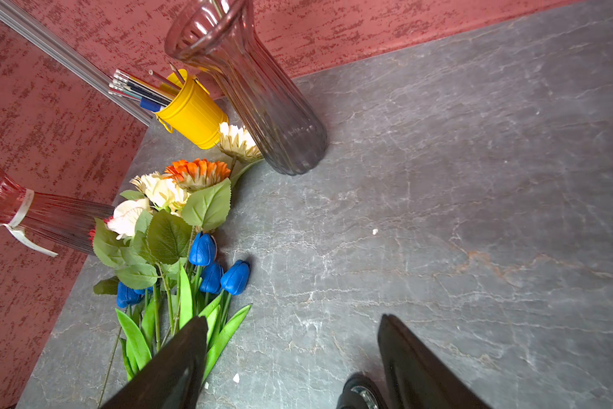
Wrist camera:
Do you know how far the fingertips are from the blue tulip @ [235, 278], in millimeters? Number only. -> 234
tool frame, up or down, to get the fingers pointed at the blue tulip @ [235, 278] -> down
